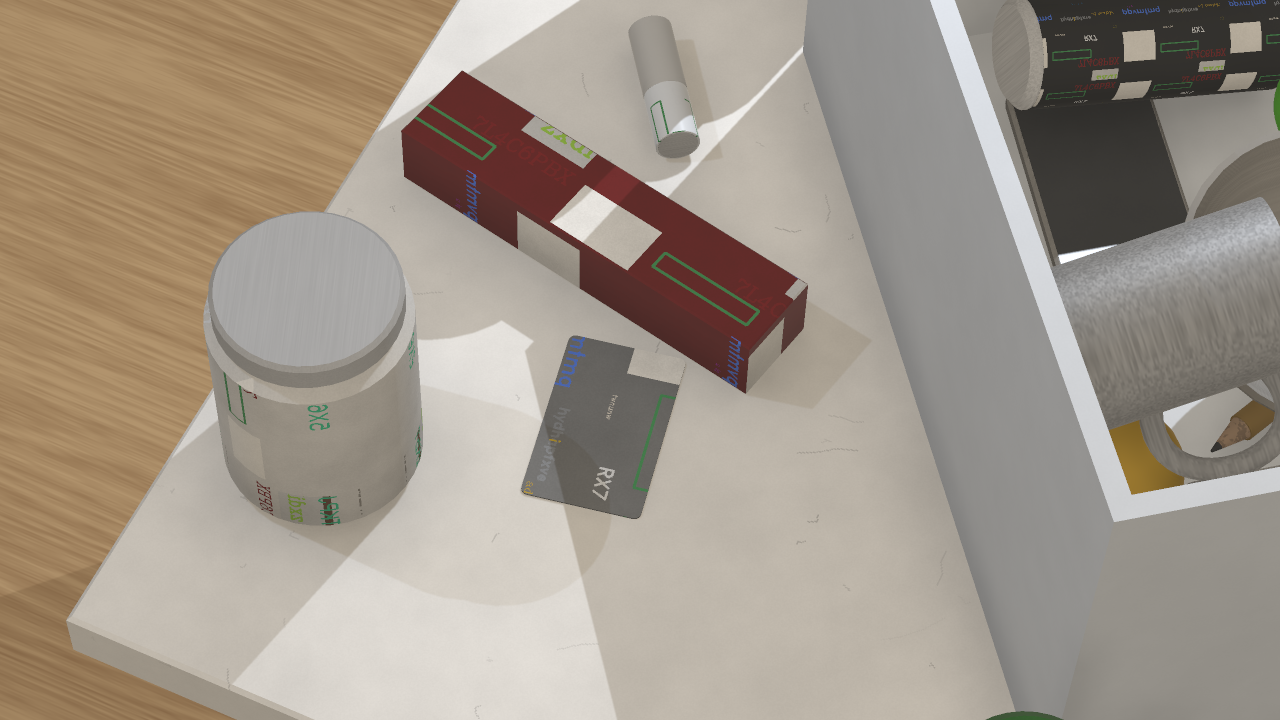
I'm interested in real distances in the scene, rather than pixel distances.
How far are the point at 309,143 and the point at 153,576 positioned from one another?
917 mm

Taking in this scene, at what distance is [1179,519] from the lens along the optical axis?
122.6 cm

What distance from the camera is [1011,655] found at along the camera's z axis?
1.410 metres

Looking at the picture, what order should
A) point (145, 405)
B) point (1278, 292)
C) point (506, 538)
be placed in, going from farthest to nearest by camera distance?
point (145, 405)
point (506, 538)
point (1278, 292)

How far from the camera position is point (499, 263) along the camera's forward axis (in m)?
1.542

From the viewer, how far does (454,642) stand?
1.434 metres

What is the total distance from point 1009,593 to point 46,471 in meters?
0.955

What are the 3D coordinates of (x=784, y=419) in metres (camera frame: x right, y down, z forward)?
(0.064, 0.026, 1.498)

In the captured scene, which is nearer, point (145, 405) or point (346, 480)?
point (346, 480)

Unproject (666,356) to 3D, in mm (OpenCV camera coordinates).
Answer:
(12, -2, 1515)

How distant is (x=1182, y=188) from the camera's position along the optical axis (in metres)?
1.569

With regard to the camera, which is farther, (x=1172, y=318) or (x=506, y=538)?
(x=506, y=538)

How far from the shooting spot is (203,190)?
2310 mm

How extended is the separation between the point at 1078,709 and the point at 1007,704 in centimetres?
8.4

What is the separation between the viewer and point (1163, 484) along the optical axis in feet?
4.684

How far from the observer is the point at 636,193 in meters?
1.520

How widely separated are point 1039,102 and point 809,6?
0.391 feet
